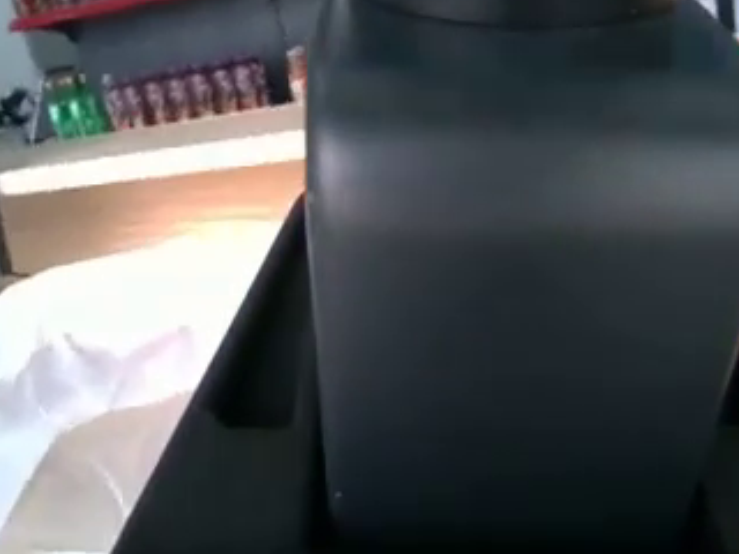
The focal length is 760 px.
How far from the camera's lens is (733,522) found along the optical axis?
69mm

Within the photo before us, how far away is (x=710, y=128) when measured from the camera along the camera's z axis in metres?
0.05

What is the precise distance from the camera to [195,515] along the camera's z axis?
71 mm

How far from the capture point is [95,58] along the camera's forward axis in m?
2.69

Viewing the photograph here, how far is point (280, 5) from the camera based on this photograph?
2409mm

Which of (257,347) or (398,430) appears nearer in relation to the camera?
(398,430)

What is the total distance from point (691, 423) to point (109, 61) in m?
2.89

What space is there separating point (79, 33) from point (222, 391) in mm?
2900

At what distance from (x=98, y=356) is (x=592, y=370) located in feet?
1.55

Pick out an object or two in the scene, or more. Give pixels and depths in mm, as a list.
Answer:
- black bottle (534, 231): 54 mm

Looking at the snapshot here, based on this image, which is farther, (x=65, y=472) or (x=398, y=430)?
(x=65, y=472)

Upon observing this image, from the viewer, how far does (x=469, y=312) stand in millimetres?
59

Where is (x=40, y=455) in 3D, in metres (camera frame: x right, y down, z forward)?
(-0.199, 0.108, 0.474)

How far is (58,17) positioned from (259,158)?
2.37 metres

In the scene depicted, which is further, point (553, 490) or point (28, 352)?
point (28, 352)

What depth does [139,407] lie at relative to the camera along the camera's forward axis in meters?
0.52

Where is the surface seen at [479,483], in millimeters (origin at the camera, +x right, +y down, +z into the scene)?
(10, 19, 70)

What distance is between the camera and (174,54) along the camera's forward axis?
2.59 m
